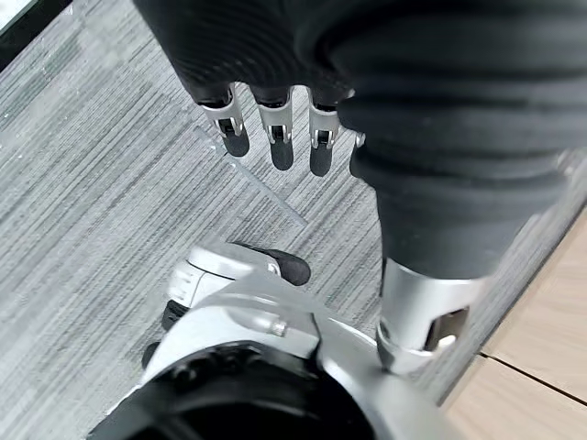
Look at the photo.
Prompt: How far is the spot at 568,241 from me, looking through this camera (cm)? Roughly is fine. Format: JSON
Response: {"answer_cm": 68}

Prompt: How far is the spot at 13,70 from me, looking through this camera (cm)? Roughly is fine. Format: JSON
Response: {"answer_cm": 55}

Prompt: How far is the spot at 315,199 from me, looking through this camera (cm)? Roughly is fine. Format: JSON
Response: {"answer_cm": 62}

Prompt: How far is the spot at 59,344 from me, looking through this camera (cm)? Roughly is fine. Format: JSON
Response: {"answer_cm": 57}

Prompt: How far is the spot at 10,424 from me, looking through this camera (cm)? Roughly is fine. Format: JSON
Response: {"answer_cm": 56}

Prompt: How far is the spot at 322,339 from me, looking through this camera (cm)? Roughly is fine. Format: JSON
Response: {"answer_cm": 10}

